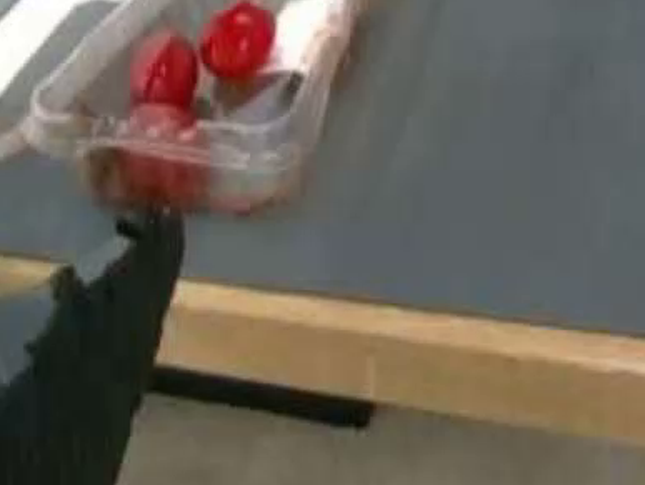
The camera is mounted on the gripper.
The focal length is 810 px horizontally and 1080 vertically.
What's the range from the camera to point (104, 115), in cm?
32.4
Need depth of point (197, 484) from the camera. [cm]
117.7
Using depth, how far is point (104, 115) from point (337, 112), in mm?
89
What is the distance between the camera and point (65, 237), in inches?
12.0
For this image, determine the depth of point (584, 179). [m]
0.282
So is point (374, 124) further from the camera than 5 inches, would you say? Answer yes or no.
Yes
